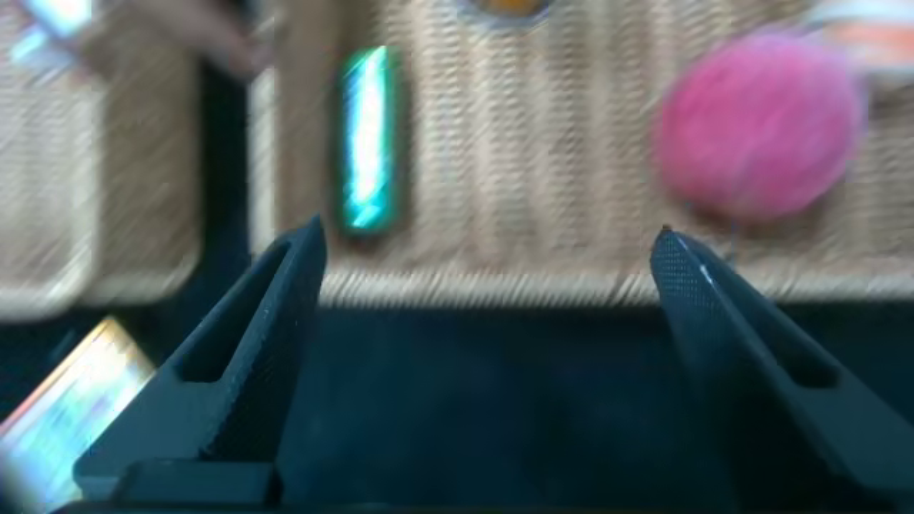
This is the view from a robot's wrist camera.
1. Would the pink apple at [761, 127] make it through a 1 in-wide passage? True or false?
False.
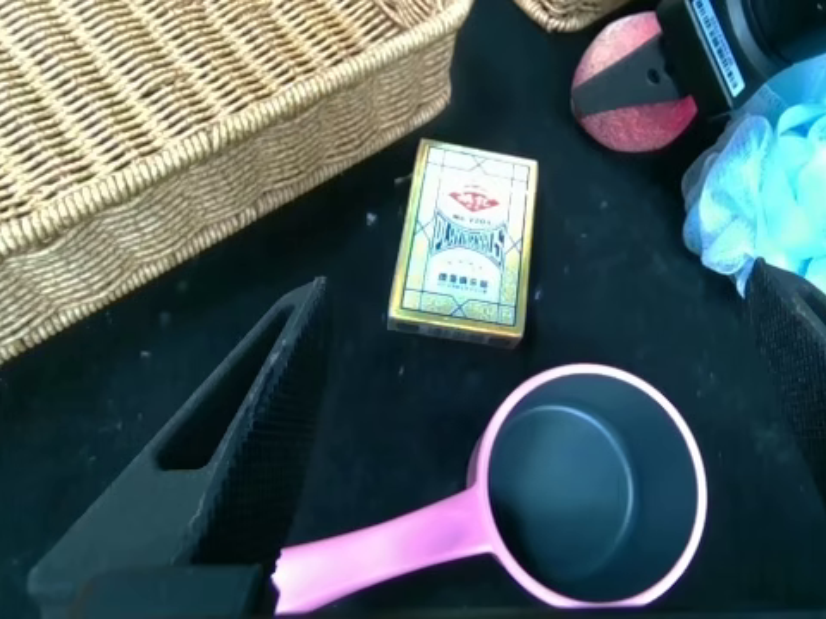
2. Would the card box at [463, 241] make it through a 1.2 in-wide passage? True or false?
False.
